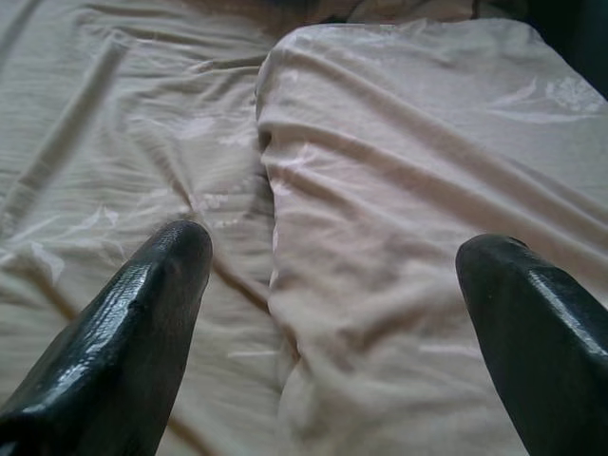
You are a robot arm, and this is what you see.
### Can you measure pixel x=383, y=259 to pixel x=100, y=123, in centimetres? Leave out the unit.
40.7

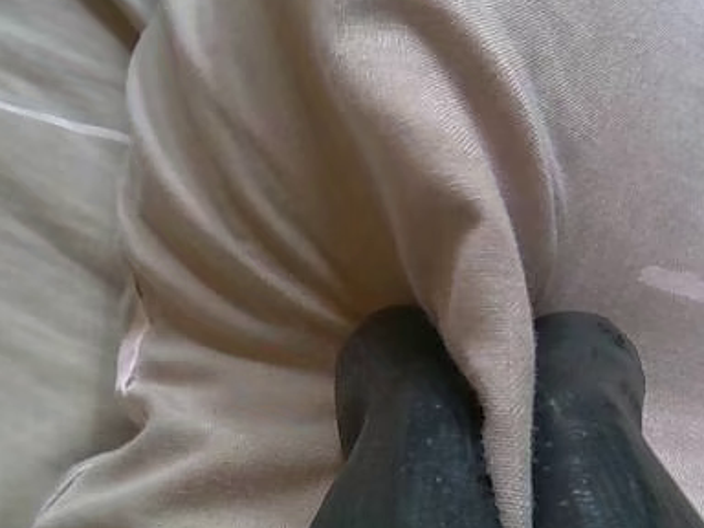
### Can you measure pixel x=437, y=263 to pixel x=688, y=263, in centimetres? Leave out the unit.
5.1

